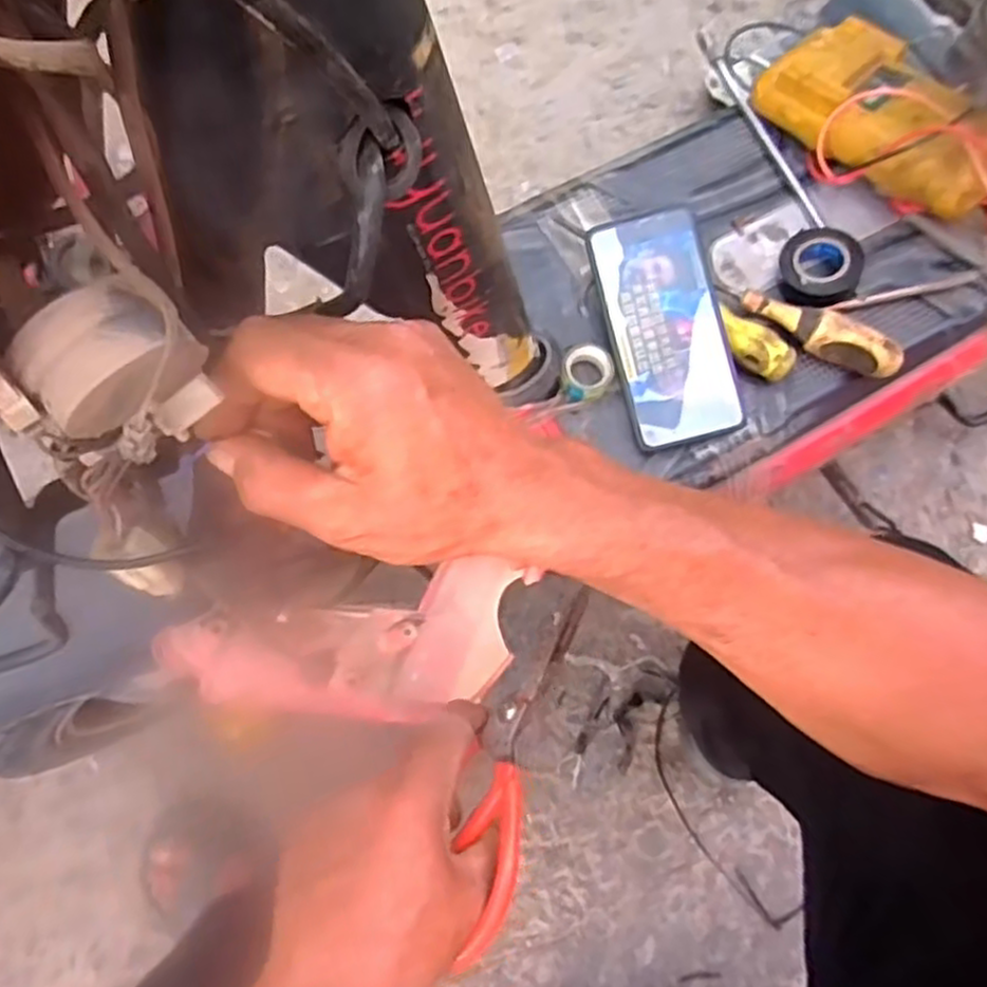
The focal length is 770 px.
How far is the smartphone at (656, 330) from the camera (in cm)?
53.7
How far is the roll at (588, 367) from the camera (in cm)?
54.5
